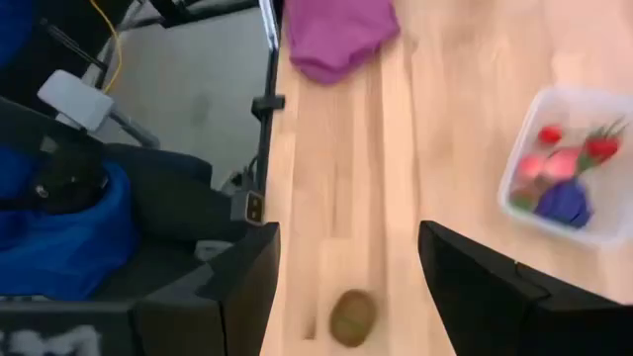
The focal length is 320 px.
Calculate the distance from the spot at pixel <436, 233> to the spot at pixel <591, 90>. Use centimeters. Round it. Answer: 48 cm
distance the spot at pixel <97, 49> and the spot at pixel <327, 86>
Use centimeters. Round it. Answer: 228 cm
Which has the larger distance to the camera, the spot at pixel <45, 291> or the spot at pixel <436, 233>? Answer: The spot at pixel <45, 291>
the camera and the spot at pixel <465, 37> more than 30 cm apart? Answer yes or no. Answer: Yes
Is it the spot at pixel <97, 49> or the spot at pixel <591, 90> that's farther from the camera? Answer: The spot at pixel <97, 49>
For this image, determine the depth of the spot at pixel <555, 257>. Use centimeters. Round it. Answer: 37 cm
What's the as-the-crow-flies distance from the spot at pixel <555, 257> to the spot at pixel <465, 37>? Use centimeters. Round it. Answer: 34 cm
